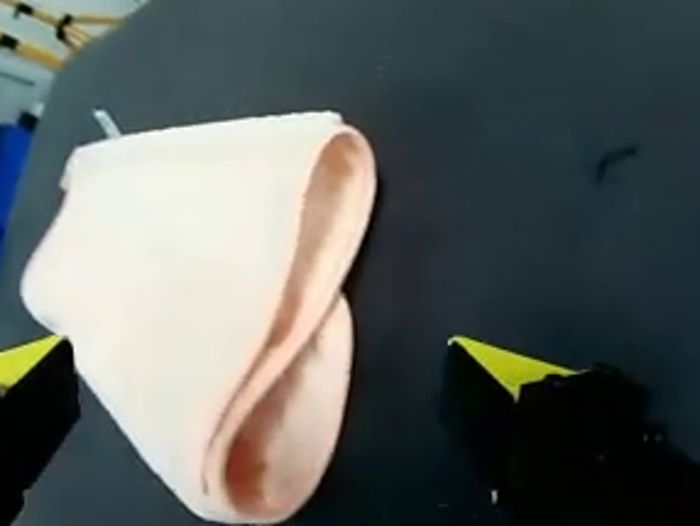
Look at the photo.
Q1. How much is the distance from the surface at (231,417) to the towel near (206,302), in m? Answer in JSON.
A1. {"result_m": 0.061}

Q2. How far into the scene is the surface at (197,456), counting from the camera, in m? Answer in JSON.
A2. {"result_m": 0.197}

Q3. Compute the norm of the vector from the surface at (197,456) to the surface at (483,128). Answer in m. Answer in JSON.
A3. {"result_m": 0.175}

Q4. Does the camera see the surface at (544,174) from a shorter distance than the surface at (463,387)? Answer in JSON.
A4. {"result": false}

Q5. Along the viewing direction, how far away is the towel near (206,302), in m? Answer in JSON.
A5. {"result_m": 0.233}

Q6. Along the viewing direction, how far away is the surface at (483,128), in m? Answer in JSON.
A6. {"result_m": 0.196}

Q7. which one is more distant the surface at (231,417) or the surface at (385,28)
Answer in JSON.
A7. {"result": "surface at (385,28)"}

Q8. What's the distance to the surface at (282,377) from the camera position, in m? Answer in JSON.
A8. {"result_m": 0.211}

